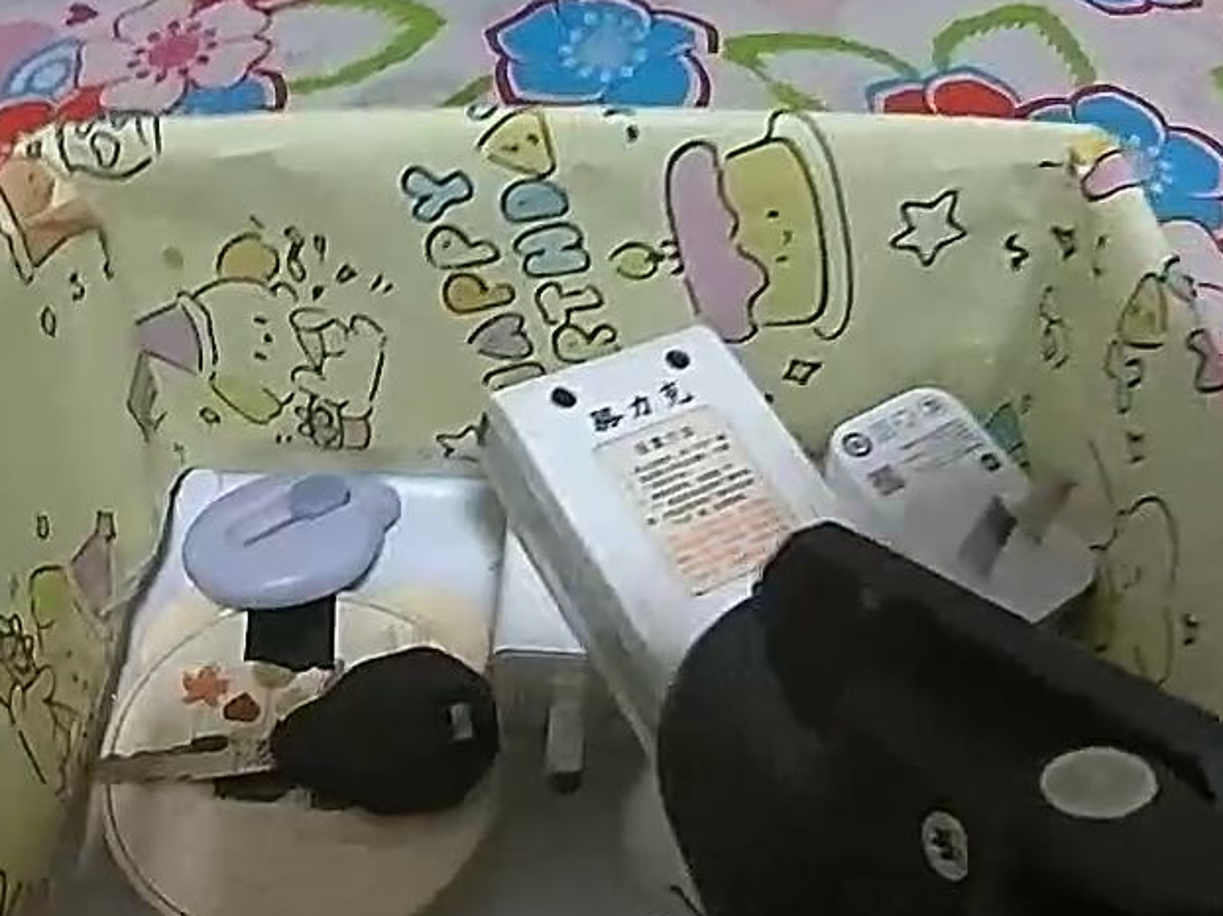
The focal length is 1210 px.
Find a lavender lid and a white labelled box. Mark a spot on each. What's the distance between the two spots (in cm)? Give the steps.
Lavender lid: pixel (288, 533), depth: about 23.7 cm
White labelled box: pixel (661, 484), depth: about 18.9 cm
Difference in the image plane: about 6.8 cm
Depth difference = 23.7 - 18.9 = 4.8 cm
Total distance = sqrt(difference in the image plane^2 + depth difference^2) = sqrt(6.8^2 + 4.8^2) = 8.3 cm
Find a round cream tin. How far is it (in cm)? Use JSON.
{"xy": [297, 838], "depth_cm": 19.5}
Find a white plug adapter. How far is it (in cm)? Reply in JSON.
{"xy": [927, 474], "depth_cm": 18.5}
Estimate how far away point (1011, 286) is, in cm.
20.7
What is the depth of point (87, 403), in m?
0.221
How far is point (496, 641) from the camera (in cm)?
19.6
